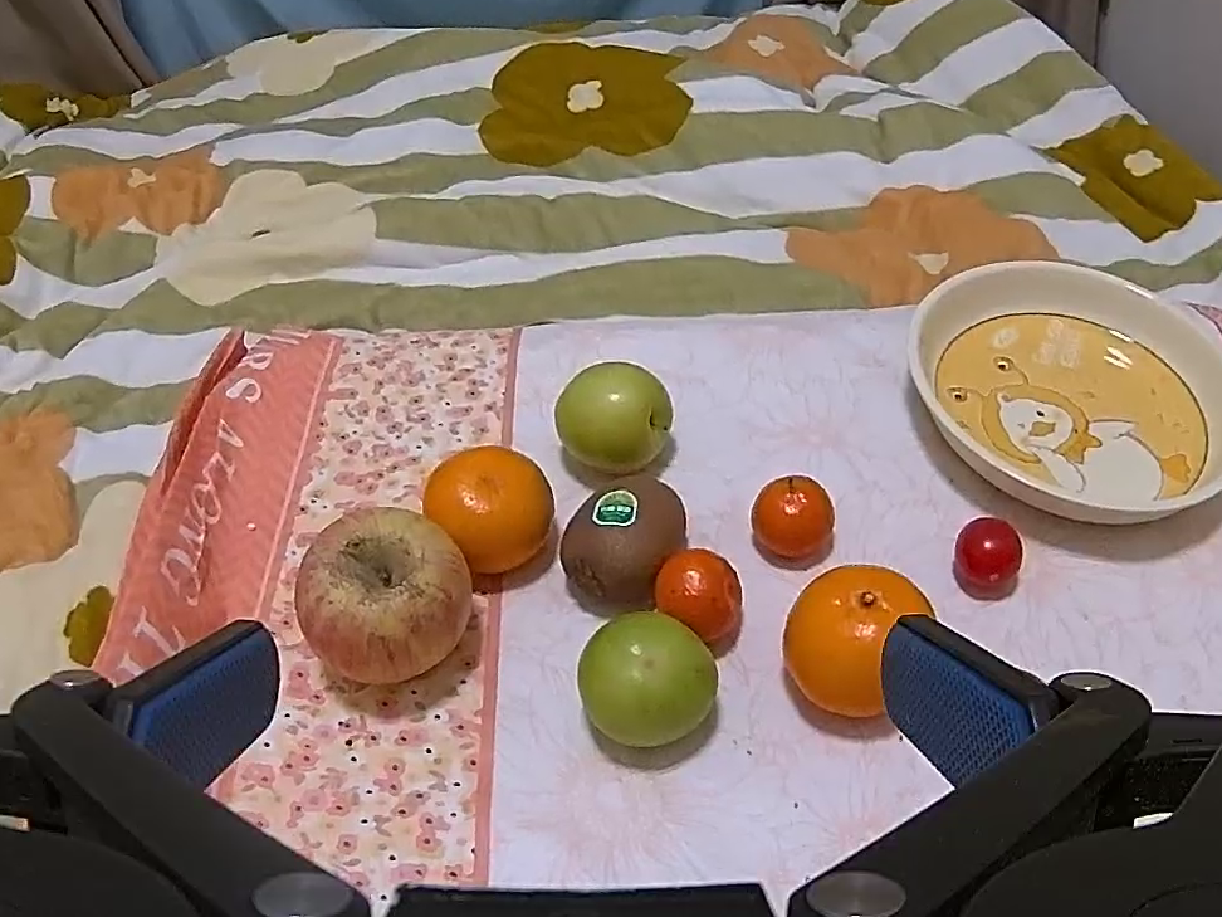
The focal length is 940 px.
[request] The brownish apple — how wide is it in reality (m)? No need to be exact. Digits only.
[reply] 0.07
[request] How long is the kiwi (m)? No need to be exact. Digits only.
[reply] 0.06
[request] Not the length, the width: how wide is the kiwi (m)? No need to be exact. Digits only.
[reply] 0.04
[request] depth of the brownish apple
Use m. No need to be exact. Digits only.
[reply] 0.36
